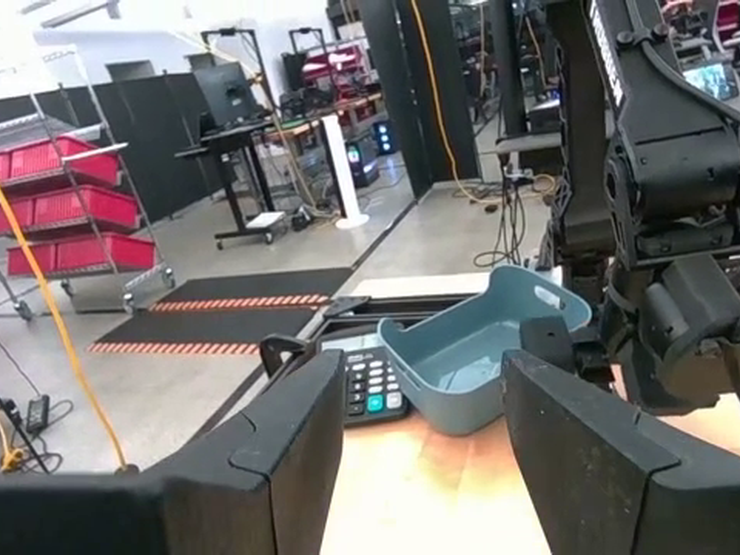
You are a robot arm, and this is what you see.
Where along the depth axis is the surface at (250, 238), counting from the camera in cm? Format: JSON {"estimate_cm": 465}
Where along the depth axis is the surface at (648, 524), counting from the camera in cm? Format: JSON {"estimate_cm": 6}
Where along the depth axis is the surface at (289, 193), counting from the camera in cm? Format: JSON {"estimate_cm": 538}
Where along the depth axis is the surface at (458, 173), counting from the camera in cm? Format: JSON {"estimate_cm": 419}
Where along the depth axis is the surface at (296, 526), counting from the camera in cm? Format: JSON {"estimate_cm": 7}
